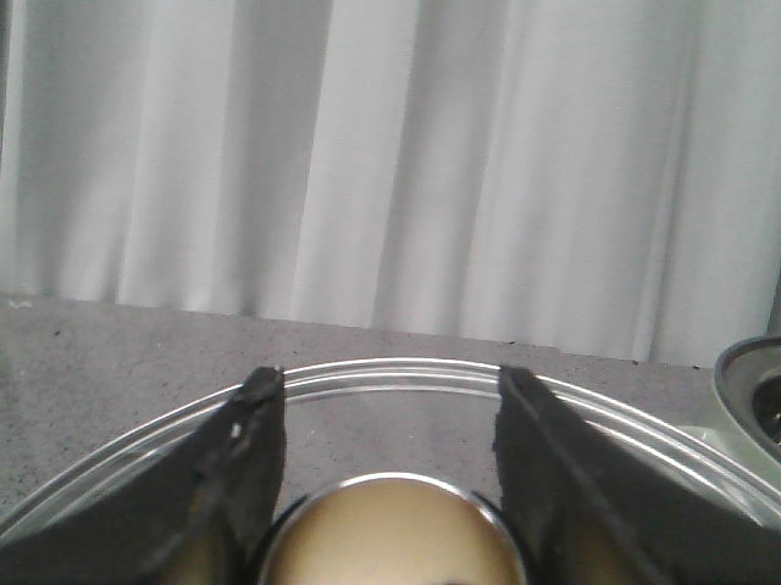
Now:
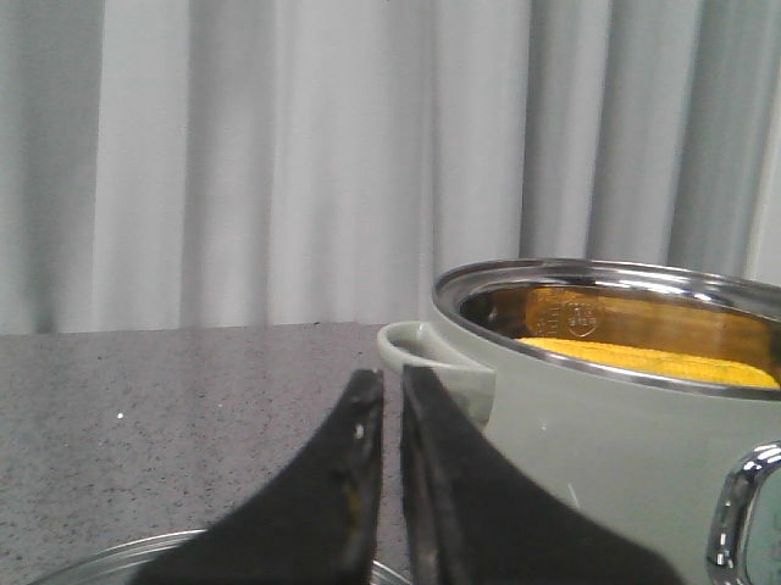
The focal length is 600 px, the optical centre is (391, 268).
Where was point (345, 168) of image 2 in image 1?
[568, 175]
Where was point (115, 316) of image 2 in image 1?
[312, 308]
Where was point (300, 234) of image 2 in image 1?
[506, 244]
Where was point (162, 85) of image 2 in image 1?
[383, 77]
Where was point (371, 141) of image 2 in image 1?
[604, 145]
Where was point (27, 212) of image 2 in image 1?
[244, 199]
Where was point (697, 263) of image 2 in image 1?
out of view
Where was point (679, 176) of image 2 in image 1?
out of view
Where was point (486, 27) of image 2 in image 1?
[773, 11]
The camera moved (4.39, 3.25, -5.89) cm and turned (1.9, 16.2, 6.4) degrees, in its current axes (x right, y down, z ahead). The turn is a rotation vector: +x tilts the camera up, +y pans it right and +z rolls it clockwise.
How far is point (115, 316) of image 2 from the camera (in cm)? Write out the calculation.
Match in image 1: (312, 308)
Lens distortion: small
With the camera's turn undone = (312, 308) rotated by (-1.9, -16.2, -6.4) degrees = (134, 352)
Disparity in y = 352 - 316 = 36 px
Pixels from centre = 352 - 268 = 84 px
Depth = (focal length * move down - pixels from centre * move ahead) / disparity = (600 * 3.25 - 84 * (-5.89)) / 36 = (1950 - (-494.76)) / 36 = 2444.76 / 36 = 67.9 cm
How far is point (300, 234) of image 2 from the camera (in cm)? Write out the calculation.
Match in image 1: (506, 244)
Lens distortion: small
With the camera's turn undone = (506, 244) rotated by (-1.9, -16.2, -6.4) degrees = (333, 261)
Disparity in x = 333 - 300 = 33 px
Pixels from centre = 333 - 391 = -58 px
Depth = (focal length * move right - pixels from centre * move ahead) / disparity = (600 * 4.39 - (-58) * (-5.89)) / 33 = (2634 - 341.62) / 33 = 2292.38 / 33 = 69.5 cm
